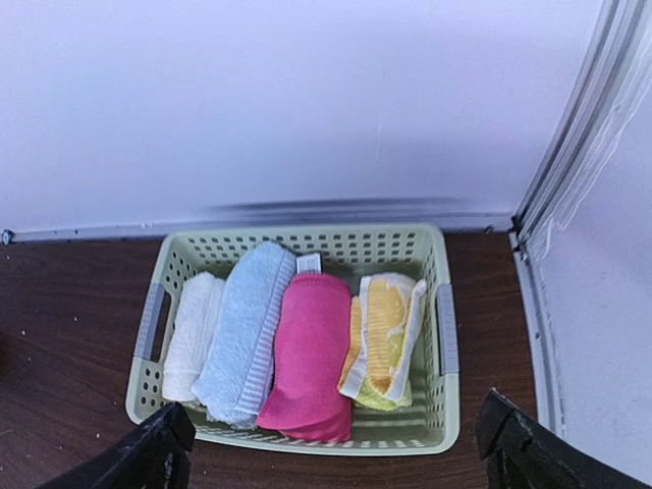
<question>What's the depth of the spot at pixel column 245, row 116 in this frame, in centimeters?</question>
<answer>32.4 cm</answer>
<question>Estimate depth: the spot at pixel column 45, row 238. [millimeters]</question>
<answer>511 mm</answer>
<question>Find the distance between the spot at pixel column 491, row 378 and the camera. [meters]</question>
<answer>0.320 m</answer>
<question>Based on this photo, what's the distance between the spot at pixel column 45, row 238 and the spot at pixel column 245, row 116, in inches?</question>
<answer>20.4 in</answer>
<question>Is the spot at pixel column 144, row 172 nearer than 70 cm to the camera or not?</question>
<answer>yes</answer>
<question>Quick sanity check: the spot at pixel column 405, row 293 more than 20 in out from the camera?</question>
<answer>no</answer>
